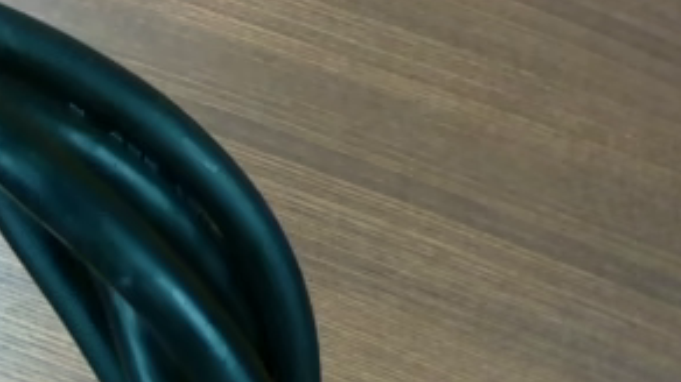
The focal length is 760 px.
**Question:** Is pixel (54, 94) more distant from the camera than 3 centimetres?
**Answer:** Yep

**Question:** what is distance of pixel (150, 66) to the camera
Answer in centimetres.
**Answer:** 37.0 centimetres

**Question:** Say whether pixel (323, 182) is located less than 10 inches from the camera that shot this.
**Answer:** Nope

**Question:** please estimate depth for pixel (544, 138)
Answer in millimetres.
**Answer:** 390 millimetres

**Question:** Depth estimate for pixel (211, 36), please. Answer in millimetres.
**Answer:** 382 millimetres

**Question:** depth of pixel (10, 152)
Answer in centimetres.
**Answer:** 6.2 centimetres

